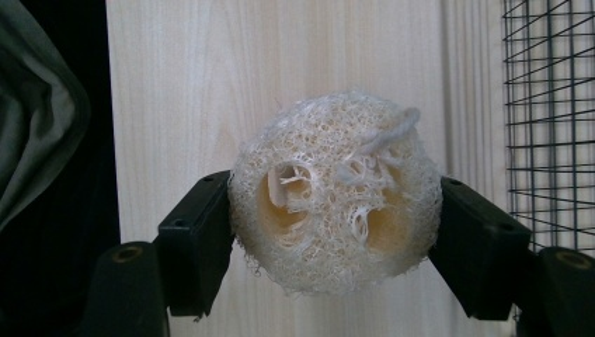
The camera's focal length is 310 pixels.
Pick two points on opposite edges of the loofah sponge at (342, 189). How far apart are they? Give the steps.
Physical size ≈ 5.4 cm
Opposite edges: (232, 227), (429, 161)
Size in pixels = √((429 − 232)² + (227 − 161)²) = 208 px
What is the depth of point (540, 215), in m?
0.192
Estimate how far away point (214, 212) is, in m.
0.075
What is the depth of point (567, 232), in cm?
19.2
